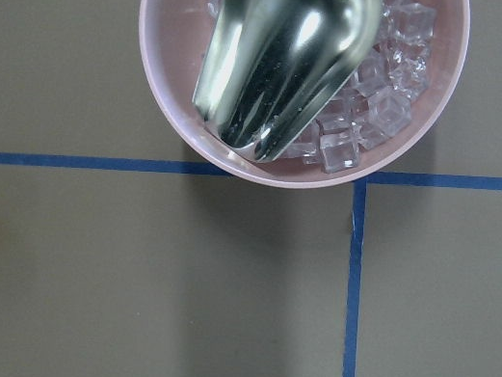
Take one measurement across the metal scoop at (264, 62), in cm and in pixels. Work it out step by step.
Actual span ~ 8.9 cm
Edge pixels: (209, 46), (341, 86)
Span in the image = sqrt((341 - 209)**2 + (86 - 46)**2) = 138 px
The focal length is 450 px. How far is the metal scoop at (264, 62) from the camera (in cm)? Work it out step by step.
Distance from the camera = focal length * actual span / span in the image = 450 * 8.9 / 138 = 29.0 cm
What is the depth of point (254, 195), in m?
0.369
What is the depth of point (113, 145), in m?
0.378
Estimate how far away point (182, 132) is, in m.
0.273
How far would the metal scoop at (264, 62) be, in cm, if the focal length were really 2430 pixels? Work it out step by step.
Distance from the camera = focal length * actual span / span in the image = 2430 * 8.9 / 138 = 156.7 cm
